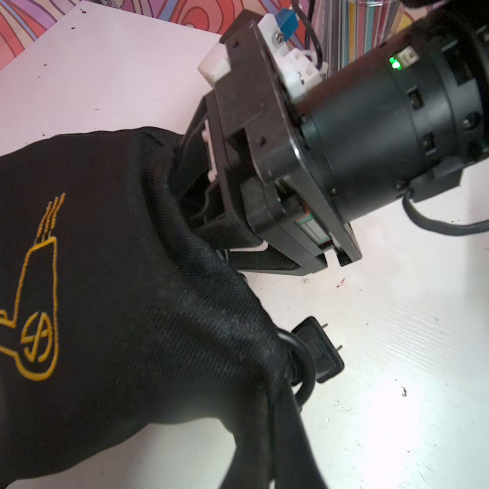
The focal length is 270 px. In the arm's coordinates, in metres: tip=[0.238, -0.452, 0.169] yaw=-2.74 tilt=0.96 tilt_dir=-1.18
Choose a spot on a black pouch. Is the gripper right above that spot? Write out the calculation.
Black pouch: at (69, 286)
Going straight down, the gripper lands at: (268, 396)
Gap right in the picture: about -0.086 m
Gap up in the picture: about 0.040 m
Picture right, in the arm's axes = (cos(yaw), sin(yaw)) = (cos(-2.74), sin(-2.74)) = (-0.920, -0.391)
Picture up, in the arm's axes = (-sin(yaw), cos(yaw)) = (0.391, -0.920)
Move = gap right * picture right + gap up * picture up = -0.086 * (-0.920, -0.391) + 0.040 * (0.391, -0.920) = (0.095, -0.003) m
Target = tip + move = (0.238, -0.452) + (0.095, -0.003) = (0.333, -0.455) m
Distance to move = sqrt(0.095^2 + (-0.003)^2) = 0.095 m
Lined up (within 0.02 m)? 0.095 >= 0.02, so no
